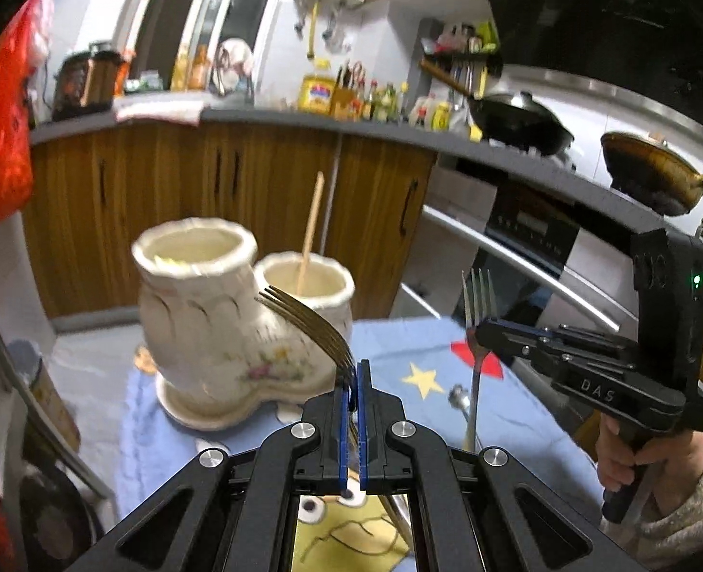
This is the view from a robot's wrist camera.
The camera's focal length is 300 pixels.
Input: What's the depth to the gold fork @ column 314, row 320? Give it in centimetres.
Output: 11.4 cm
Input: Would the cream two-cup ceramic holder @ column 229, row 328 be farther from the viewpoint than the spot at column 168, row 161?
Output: No
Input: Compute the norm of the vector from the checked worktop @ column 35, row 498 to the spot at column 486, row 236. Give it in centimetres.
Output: I don't see the checked worktop anywhere in the frame.
